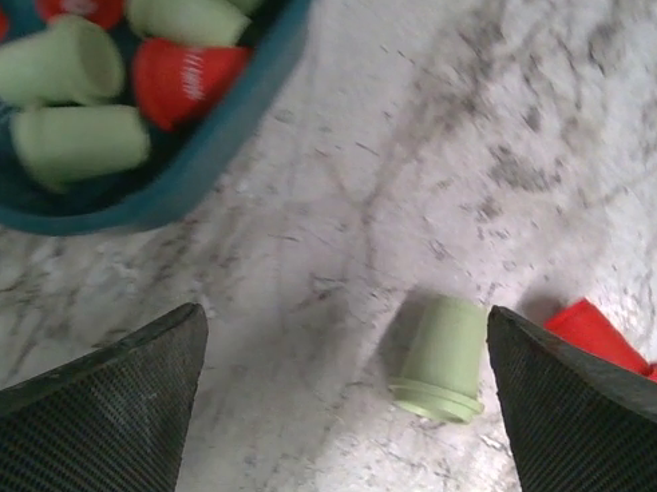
In the direction the gripper is pointing, how far off is the teal basket @ [179, 178]? Measure in centimeters.

4.1

How far should you strafe to line up with the teal basket @ [179, 178]? Measure in centimeters. Positive means left.

4.7

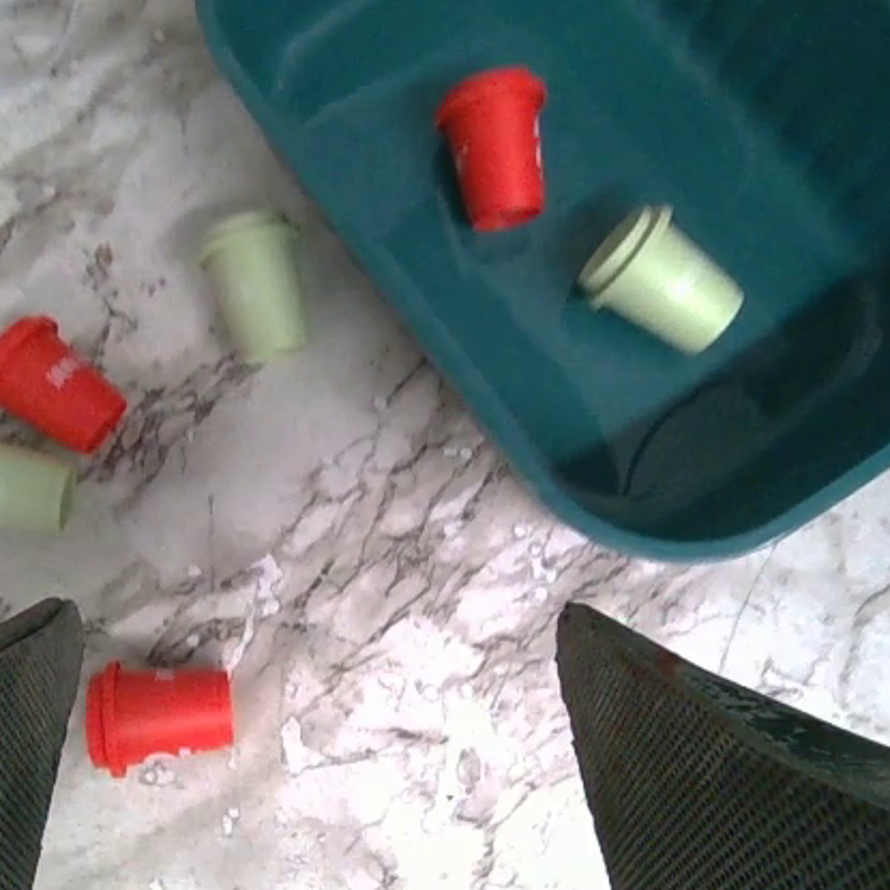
In the direction the gripper is pointing, how far off is the dark teal storage basket @ [820, 140]? Measure in centimeters.

18.7

How far should you strafe to line up with the dark teal storage basket @ [820, 140]? Measure in centimeters. Positive means left.

-16.8

